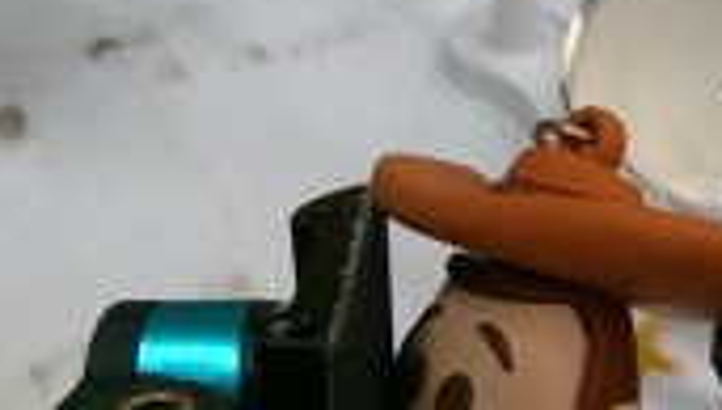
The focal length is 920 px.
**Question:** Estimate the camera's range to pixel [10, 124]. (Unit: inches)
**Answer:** 16.1 inches

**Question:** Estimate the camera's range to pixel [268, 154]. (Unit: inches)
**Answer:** 15.0 inches

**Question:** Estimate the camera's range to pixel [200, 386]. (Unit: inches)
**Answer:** 3.1 inches

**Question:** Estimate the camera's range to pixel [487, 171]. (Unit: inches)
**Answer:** 14.2 inches

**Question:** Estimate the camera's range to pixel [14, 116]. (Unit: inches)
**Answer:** 16.2 inches

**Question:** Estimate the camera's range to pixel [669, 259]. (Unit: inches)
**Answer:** 3.7 inches

